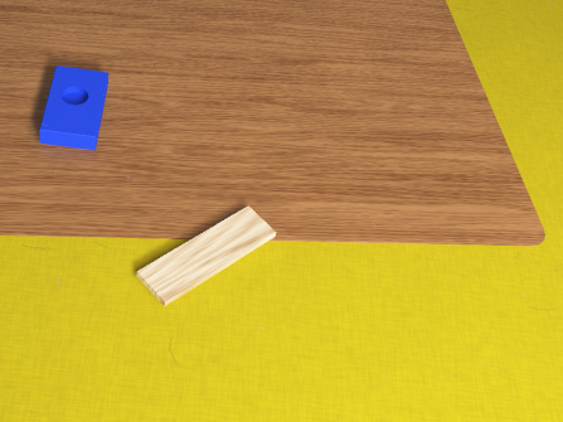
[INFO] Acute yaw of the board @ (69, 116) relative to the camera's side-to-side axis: 89 degrees
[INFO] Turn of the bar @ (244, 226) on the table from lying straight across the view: 44 degrees
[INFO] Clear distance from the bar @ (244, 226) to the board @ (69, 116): 105 millimetres
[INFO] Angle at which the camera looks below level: 48 degrees
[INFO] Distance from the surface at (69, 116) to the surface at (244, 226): 152 millimetres
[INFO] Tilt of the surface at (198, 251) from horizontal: 0 degrees
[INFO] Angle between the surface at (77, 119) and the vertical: 90 degrees
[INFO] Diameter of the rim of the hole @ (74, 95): 20 millimetres
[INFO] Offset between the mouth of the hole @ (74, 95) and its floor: 6 millimetres
